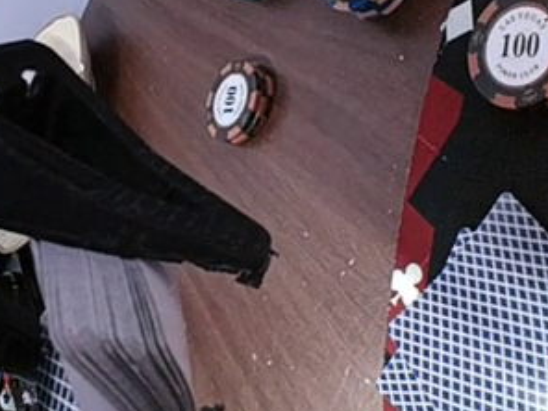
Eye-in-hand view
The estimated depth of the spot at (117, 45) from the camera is 442 mm.
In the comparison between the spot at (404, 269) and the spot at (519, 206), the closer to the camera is the spot at (519, 206).
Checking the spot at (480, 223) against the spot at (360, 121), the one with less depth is the spot at (480, 223).
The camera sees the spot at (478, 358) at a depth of 186 mm.
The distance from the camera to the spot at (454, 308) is 196 mm.
